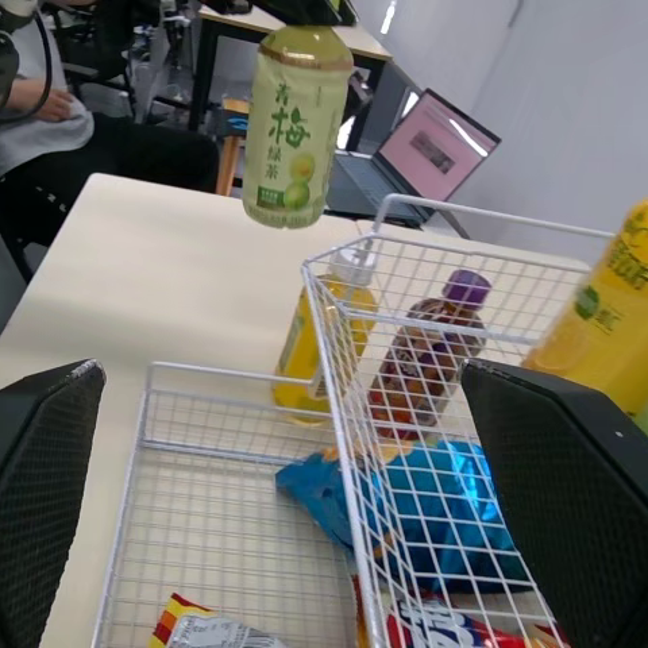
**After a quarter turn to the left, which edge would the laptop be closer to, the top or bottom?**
Top

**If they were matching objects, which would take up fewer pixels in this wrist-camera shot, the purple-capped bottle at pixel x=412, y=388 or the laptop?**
The laptop

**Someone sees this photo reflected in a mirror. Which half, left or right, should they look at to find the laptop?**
Left

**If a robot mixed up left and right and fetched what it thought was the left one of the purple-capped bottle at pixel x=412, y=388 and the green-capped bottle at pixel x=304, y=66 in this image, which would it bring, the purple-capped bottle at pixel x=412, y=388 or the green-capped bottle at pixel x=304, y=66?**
The purple-capped bottle

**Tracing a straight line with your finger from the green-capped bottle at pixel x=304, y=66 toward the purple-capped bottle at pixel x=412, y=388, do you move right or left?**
Right

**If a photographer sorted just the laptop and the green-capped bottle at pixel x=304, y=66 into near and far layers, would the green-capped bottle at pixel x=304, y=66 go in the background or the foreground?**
The foreground

